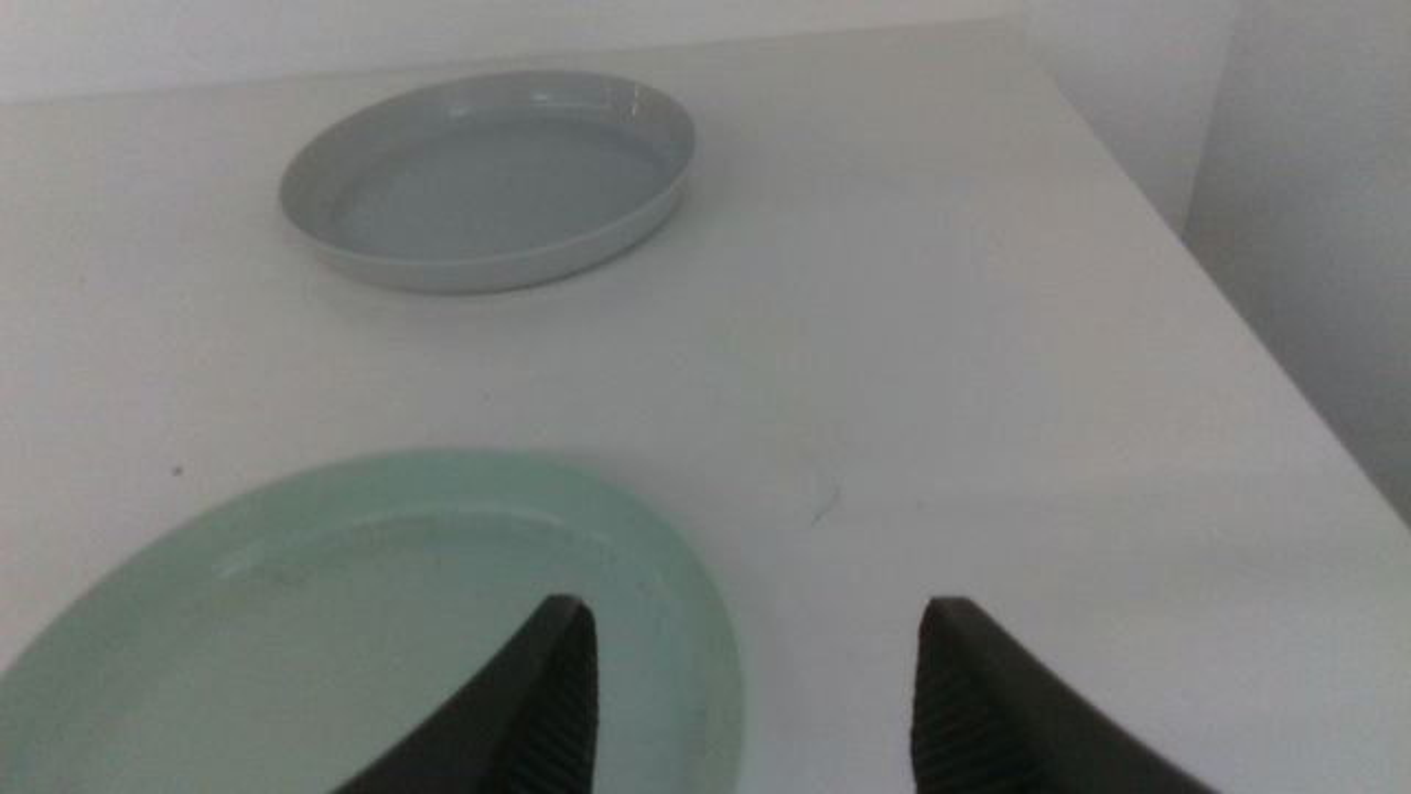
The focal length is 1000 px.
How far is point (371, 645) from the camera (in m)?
0.269
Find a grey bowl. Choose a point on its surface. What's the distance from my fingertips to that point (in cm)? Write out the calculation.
Where the fingertips would meet: at (761, 660), depth ~ 11.9 cm
Grey bowl: at (490, 179), depth ~ 47.6 cm
Ahead = object depth - fingertip depth = 47.6 - 11.9 = 35.7 cm
Right of the fingertips ~ -10.9 cm
Down from the fingertips ~ -13.4 cm
Straight-line distance = sqrt(ahead**2 + right**2 + down**2) = sqrt(35.7**2 + (-10.9)**2 + (-13.4)**2) = 39.7 cm
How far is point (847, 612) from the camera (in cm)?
27.4
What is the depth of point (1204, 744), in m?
0.239
